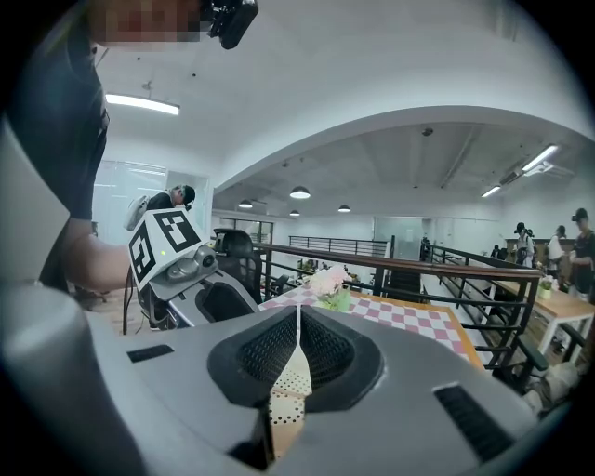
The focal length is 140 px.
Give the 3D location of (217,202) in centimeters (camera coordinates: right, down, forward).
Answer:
(-319.7, -136.9, 497.2)

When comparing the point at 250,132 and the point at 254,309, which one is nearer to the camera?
the point at 254,309

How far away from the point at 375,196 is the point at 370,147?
2.478 metres

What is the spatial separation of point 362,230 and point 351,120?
5.131 metres

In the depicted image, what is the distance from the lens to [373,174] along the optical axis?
13.418ft

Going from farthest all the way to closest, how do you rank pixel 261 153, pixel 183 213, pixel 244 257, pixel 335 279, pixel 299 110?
pixel 261 153, pixel 299 110, pixel 244 257, pixel 335 279, pixel 183 213

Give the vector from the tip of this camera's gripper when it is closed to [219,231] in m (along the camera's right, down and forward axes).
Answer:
(-0.530, -0.093, 0.778)

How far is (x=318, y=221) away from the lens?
6793mm

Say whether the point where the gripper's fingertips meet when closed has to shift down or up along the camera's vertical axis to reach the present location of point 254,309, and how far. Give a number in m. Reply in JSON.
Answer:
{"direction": "down", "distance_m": 0.052}

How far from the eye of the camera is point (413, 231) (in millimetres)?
4642

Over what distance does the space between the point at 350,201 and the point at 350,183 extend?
82.6 centimetres

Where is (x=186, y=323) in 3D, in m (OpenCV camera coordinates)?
(-0.115, 0.089, 0.107)

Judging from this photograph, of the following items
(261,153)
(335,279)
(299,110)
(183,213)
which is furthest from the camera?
(261,153)

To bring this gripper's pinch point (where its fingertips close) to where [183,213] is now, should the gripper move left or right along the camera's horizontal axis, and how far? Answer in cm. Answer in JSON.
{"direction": "left", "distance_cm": 15.2}

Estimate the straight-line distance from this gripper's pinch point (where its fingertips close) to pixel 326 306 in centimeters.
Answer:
32.2

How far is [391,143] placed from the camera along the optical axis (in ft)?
8.458

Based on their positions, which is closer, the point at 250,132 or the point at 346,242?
the point at 250,132

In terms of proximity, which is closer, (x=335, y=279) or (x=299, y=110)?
(x=335, y=279)

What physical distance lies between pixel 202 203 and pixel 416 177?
6.282m

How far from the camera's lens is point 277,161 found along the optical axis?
1.817 metres

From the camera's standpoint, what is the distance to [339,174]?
172.41 inches

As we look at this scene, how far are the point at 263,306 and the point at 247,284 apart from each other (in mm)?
251

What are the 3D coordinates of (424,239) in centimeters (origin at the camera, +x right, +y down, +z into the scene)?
(489.0, 9.6, 433.8)

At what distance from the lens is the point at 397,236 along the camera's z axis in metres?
5.019

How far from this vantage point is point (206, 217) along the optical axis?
9.358 ft

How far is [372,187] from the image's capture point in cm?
494.0

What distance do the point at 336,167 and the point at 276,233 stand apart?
5.069 metres
